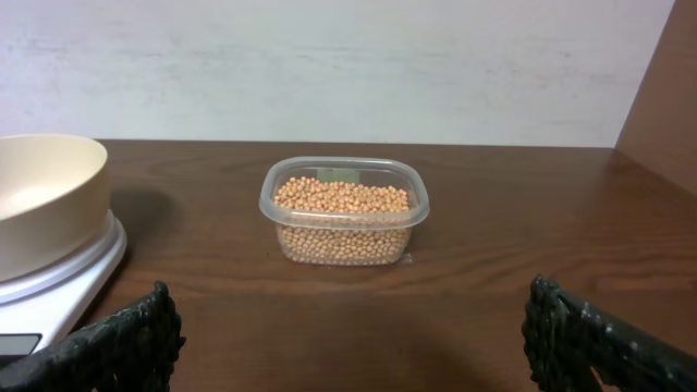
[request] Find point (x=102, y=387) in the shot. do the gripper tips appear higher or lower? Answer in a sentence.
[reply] The gripper tips are higher in the shot.
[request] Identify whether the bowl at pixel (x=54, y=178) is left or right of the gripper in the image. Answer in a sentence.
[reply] Pretty sure it's left.
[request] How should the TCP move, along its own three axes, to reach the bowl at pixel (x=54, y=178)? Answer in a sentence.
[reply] The hand-frame displacement from the fingertips to the bowl at pixel (x=54, y=178) is 11.4 inches to the left, 2.3 inches down and 9.8 inches forward.
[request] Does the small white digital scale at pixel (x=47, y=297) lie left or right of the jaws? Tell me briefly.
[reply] Going by the photo, left.
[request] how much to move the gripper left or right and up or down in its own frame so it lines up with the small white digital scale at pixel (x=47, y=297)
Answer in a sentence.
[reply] The alignment correction needed for the small white digital scale at pixel (x=47, y=297) in gripper coordinates is 9.3 inches to the left and 4.6 inches down.
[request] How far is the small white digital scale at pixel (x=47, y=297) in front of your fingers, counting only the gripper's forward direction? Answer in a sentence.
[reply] The small white digital scale at pixel (x=47, y=297) is 5.6 inches ahead.
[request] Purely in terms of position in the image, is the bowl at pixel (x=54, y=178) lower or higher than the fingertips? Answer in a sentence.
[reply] The bowl at pixel (x=54, y=178) is higher in the image.
